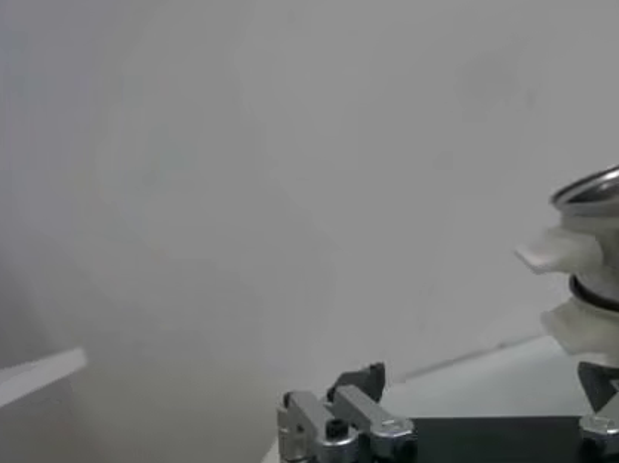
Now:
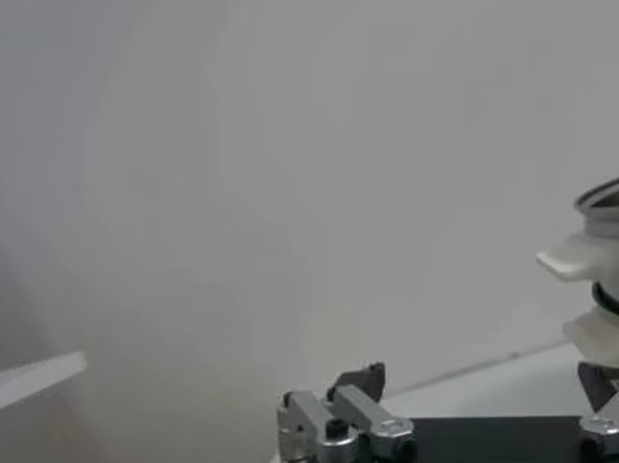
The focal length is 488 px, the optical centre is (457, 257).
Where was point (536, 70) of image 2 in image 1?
[519, 67]
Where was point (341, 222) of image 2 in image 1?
[331, 218]
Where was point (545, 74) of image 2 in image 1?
[528, 71]
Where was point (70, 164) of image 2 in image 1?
[61, 165]
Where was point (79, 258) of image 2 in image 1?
[72, 257]
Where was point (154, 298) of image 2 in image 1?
[148, 295]
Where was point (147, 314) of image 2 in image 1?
[141, 311]
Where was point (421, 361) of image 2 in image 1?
[411, 353]
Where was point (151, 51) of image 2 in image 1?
[140, 51]
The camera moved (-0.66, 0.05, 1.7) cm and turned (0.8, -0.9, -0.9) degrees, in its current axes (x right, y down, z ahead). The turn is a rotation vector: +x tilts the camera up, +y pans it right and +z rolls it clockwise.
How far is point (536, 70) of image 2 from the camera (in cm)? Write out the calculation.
Same point in image 1: (519, 67)
Lens distortion: small
Without the rotation = (519, 67) rotated by (-0.8, 0.9, 0.9) degrees = (529, 75)
Parallax in x = 529 − 536 = -7 px, too small to triangulate
Depth by eye ≈ 62.7 cm
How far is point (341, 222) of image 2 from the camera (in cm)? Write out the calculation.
Same point in image 1: (331, 218)
Lens distortion: small
Without the rotation = (331, 218) rotated by (-0.8, 0.9, 0.9) degrees = (340, 223)
Parallax in x = 340 − 341 = -1 px, too small to triangulate
Depth by eye ≈ 65.5 cm
